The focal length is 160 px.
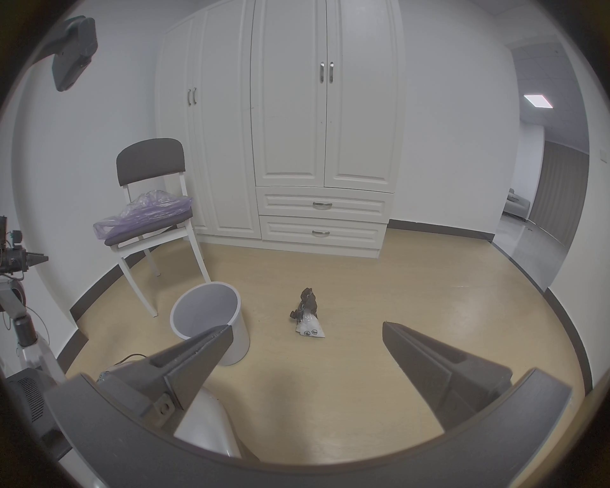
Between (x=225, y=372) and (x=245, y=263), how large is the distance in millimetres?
657

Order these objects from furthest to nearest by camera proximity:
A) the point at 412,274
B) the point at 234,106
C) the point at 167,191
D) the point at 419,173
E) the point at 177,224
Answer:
1. the point at 419,173
2. the point at 167,191
3. the point at 412,274
4. the point at 234,106
5. the point at 177,224

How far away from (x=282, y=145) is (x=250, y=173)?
248 millimetres

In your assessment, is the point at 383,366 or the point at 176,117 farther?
the point at 176,117

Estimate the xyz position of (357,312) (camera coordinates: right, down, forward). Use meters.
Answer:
(0.238, 0.309, 0.703)

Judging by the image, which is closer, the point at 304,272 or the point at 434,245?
the point at 304,272

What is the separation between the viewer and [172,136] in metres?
0.80

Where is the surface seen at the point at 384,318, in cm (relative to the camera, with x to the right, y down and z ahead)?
(35.8, 33.4, 66.4)

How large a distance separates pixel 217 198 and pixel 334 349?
42.69 inches

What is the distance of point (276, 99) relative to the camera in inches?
26.15

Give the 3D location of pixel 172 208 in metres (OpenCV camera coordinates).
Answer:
(-0.512, -0.137, 0.520)

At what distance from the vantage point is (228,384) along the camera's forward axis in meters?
0.42

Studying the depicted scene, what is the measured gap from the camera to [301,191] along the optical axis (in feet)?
2.96

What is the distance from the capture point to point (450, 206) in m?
1.26

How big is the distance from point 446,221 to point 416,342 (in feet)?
6.25

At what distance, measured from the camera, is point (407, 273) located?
93.1cm

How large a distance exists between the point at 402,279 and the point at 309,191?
74.8 cm

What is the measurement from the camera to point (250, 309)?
2.334ft

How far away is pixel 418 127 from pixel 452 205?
2.667ft

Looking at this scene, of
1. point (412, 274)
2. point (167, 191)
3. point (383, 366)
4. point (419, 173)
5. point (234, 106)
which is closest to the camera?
point (383, 366)

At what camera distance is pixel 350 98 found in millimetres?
619

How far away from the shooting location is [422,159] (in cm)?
112.2

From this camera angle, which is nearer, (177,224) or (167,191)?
(177,224)
